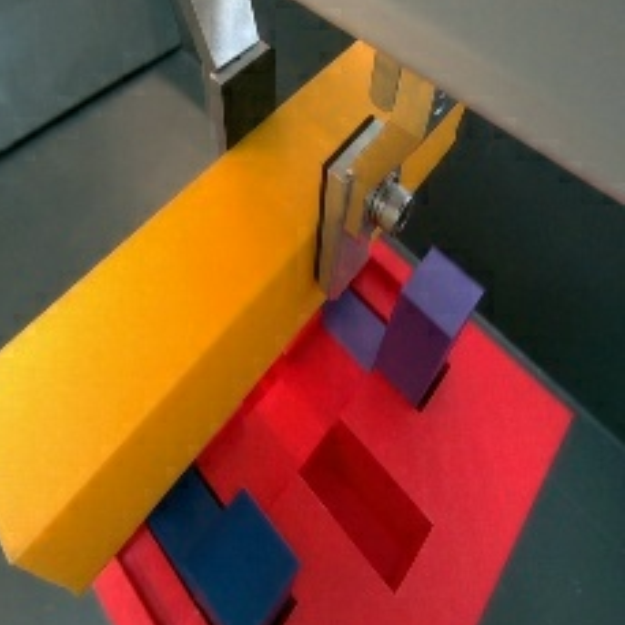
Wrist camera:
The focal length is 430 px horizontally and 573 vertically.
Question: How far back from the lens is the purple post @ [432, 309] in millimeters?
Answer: 201

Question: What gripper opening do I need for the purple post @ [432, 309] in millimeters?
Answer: 31

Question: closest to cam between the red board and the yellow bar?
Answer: yellow bar

